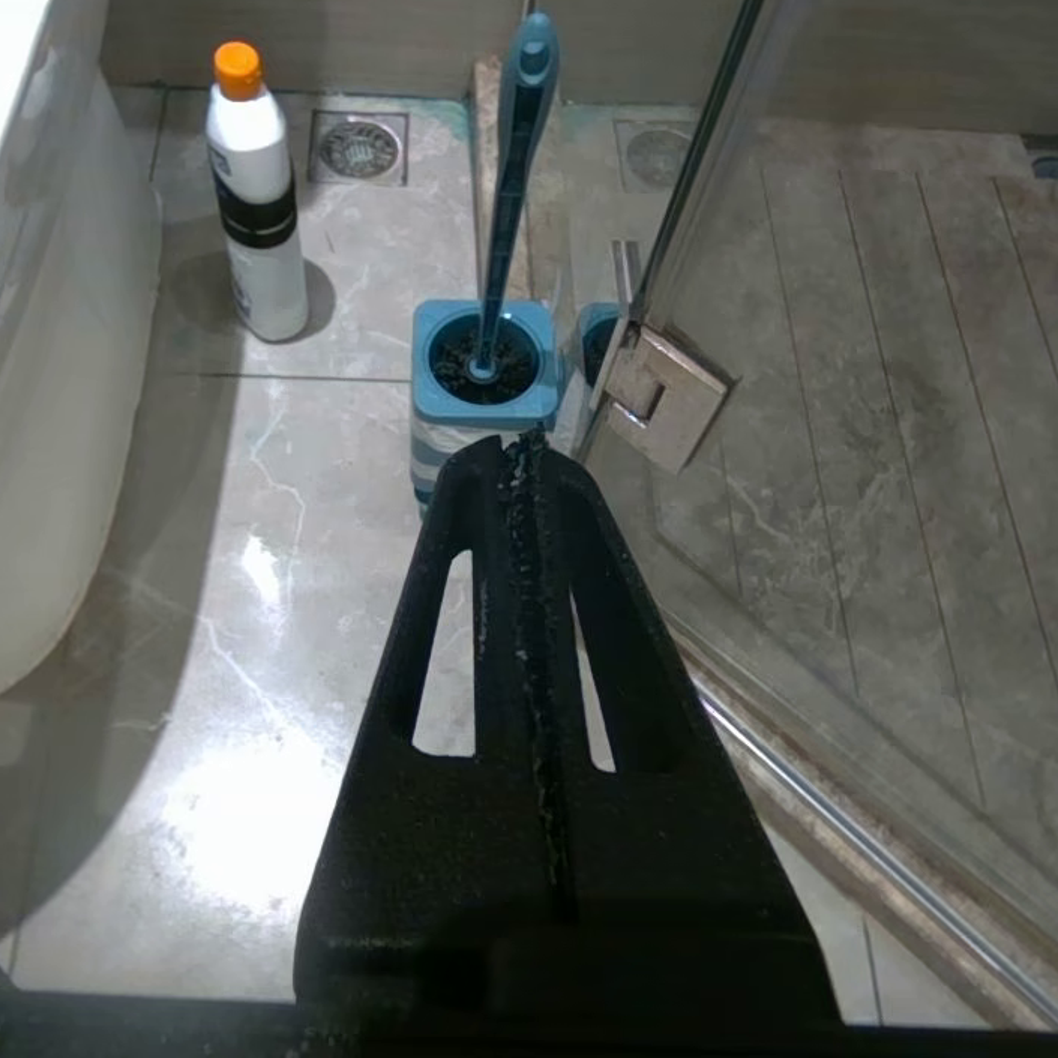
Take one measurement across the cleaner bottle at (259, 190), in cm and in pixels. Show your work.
True span ~ 5.4 cm
Edge pixels: (218, 197), (293, 186)
Span in the image = sqrt((293 - 218)**2 + (197 - 186)**2) = 76 px
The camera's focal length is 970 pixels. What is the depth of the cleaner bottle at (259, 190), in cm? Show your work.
Distance from the camera = focal length * true span / span in the image = 970 * 5.4 / 76 = 68.9 cm
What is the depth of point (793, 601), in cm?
54.9
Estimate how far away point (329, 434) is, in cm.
81.2
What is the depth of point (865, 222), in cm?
35.6
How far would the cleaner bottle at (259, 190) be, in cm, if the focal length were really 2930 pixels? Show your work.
Distance from the camera = focal length * true span / span in the image = 2930 * 5.4 / 76 = 208.2 cm
